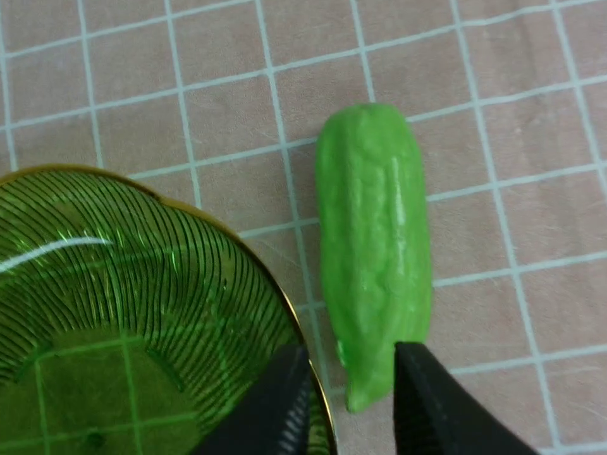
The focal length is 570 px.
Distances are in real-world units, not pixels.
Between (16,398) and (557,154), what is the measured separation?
283 mm

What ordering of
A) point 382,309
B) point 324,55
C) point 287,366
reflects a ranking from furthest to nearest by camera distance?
point 324,55 → point 382,309 → point 287,366

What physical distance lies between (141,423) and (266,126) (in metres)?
0.15

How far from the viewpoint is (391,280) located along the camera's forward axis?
0.741ft

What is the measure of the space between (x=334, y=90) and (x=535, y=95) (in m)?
0.10

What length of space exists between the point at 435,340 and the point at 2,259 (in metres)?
0.20

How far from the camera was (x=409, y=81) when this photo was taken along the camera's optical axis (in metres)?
0.28

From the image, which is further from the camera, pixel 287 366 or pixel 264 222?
pixel 264 222

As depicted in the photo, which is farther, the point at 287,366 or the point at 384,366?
the point at 384,366

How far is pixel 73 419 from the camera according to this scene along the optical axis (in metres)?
0.28

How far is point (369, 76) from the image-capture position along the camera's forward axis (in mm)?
281

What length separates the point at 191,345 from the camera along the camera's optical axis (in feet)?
0.89

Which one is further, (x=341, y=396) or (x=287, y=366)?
(x=341, y=396)

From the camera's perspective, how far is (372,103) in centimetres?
25.5

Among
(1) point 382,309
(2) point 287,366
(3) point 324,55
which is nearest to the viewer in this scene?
(2) point 287,366

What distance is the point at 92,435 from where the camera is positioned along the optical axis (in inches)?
10.79

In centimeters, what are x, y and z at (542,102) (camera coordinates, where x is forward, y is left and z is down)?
(27.1, -11.4, -6.0)

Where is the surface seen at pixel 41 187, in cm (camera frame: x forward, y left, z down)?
(26.4, 11.7, -1.8)

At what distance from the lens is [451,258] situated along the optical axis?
263 millimetres

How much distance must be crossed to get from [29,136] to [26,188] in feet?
0.17

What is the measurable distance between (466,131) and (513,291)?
7.8 centimetres

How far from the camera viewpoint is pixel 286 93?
0.29 m

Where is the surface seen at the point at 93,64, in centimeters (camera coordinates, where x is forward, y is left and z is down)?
(30.5, 10.8, -8.4)
